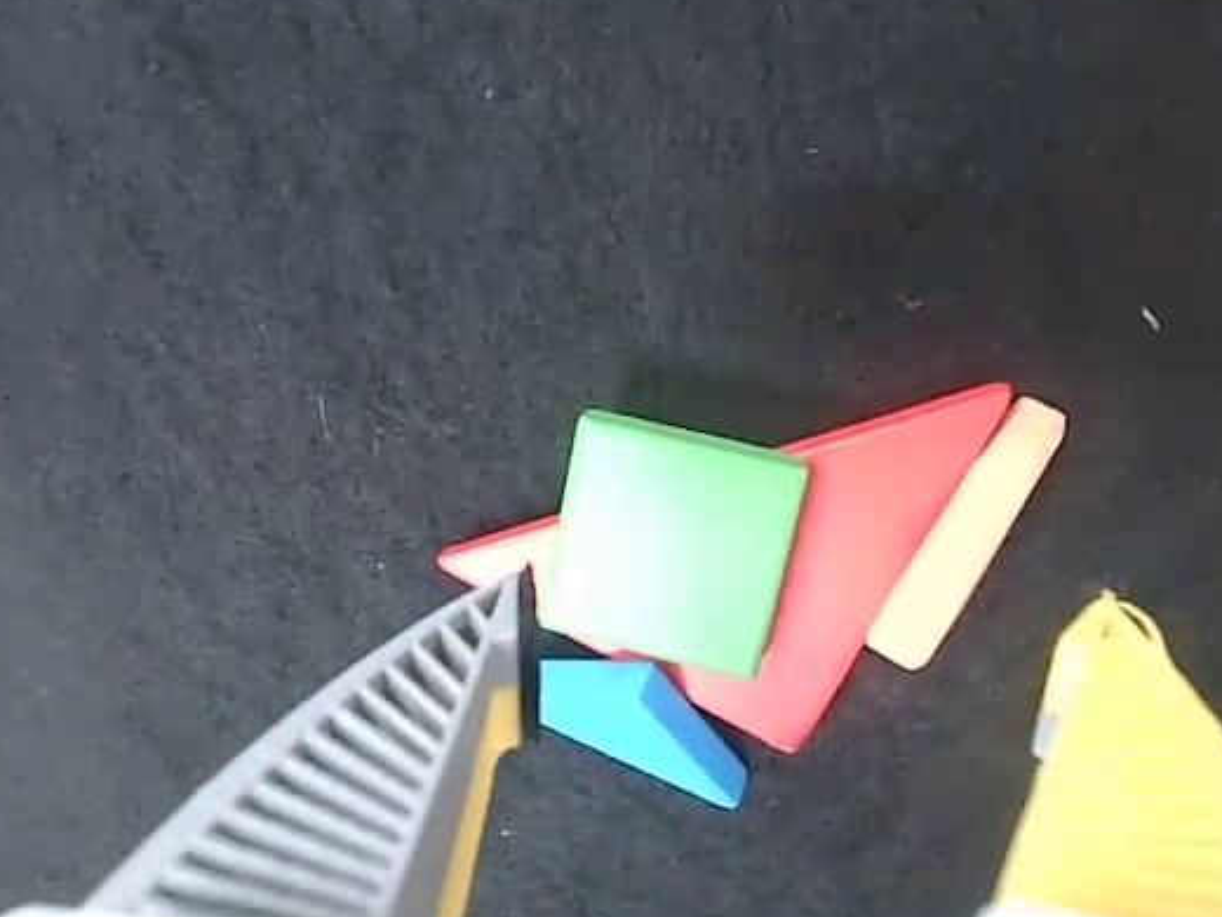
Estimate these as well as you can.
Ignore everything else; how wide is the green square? 1.3 inches
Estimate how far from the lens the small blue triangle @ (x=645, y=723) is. 6.7 inches
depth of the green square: 6.2 inches
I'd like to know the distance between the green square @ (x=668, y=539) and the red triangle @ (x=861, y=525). 1.2 inches
